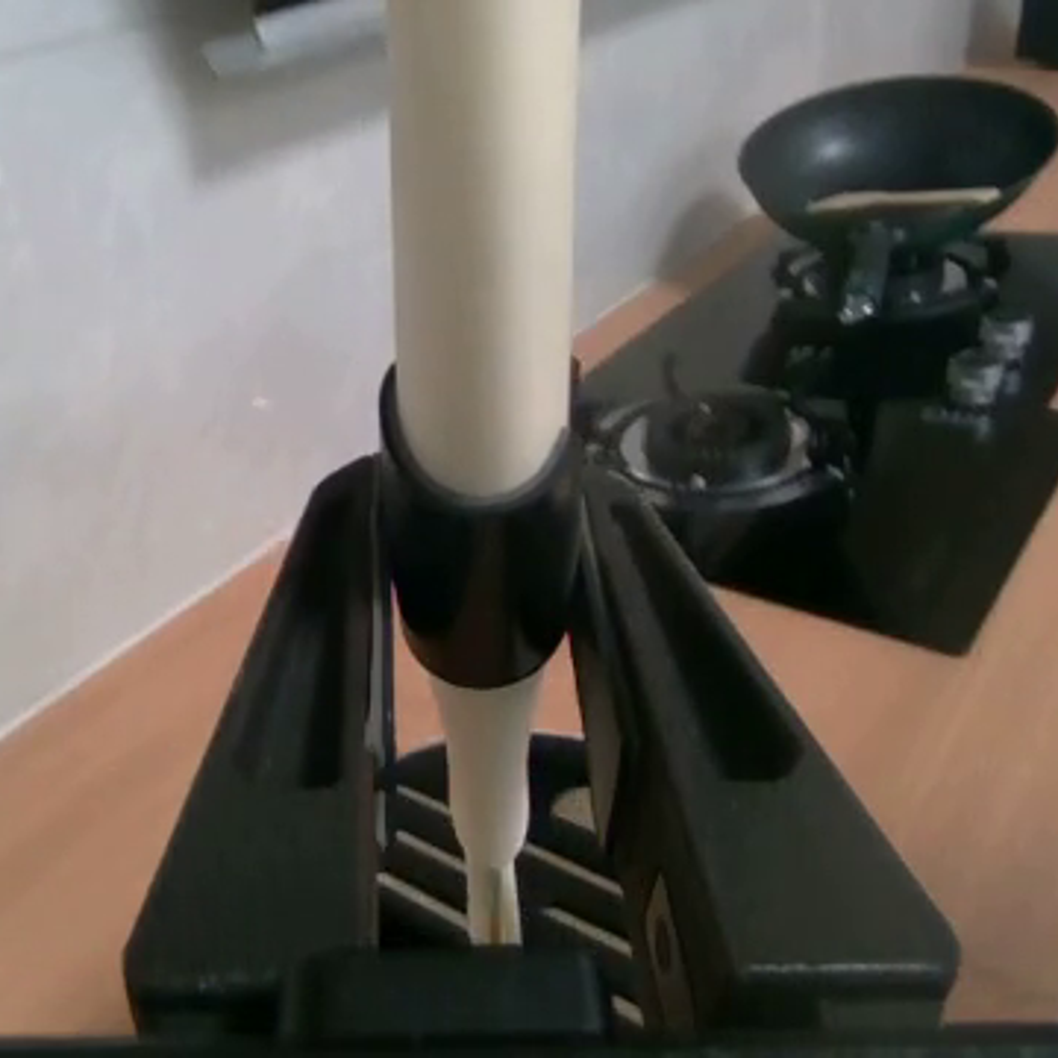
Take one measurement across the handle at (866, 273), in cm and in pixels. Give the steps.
Real size ≈ 8.2 cm
Opposite edges: (859, 320), (875, 224)
Size in pixels = √((875 − 859)² + (320 − 224)²) = 97 px
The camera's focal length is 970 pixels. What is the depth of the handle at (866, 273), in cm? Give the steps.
Depth = focal length × real size / size in pixels = 970 × 8.2 / 97 = 82.0 cm
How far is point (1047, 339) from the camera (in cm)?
82.3
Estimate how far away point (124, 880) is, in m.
0.527
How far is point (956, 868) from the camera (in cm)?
44.5
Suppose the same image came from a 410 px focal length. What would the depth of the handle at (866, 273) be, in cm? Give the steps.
Depth = focal length × real size / size in pixels = 410 × 8.2 / 97 = 34.7 cm
